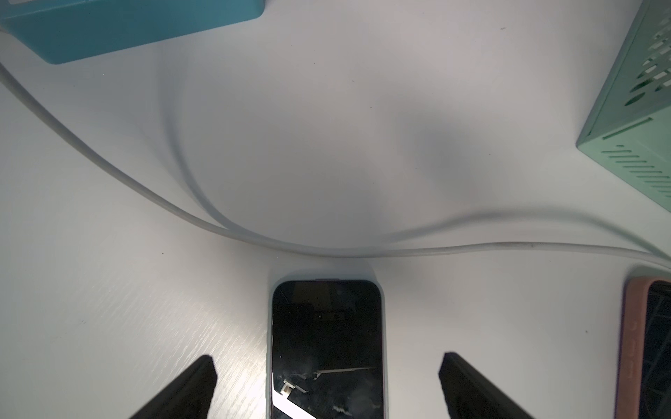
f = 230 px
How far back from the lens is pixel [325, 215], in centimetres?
16.1 centimetres
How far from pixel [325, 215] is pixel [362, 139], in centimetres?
5.9 centimetres
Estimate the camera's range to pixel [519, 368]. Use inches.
6.3 inches
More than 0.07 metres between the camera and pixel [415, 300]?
Yes
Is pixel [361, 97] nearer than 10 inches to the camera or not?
Yes
